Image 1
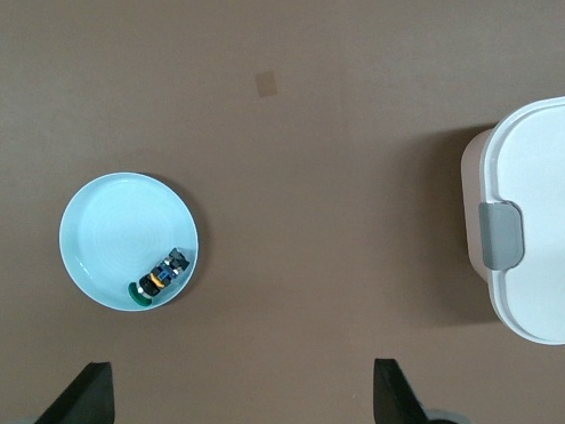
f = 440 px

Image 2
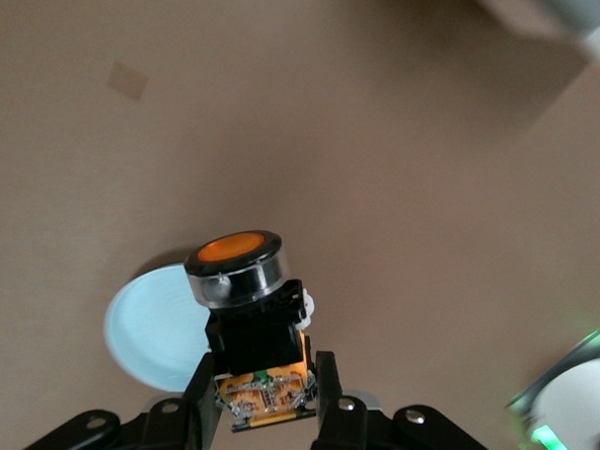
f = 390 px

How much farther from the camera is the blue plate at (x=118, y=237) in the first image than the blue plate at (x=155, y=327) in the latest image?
137 millimeters
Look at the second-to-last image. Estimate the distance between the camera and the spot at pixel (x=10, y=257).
601 millimeters
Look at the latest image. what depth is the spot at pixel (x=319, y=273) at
444 millimeters
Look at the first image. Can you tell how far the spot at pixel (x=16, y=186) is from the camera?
587 millimeters
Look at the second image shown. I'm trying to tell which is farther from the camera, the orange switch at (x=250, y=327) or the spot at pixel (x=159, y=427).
the orange switch at (x=250, y=327)
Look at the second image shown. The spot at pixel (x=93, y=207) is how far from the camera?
386 millimeters
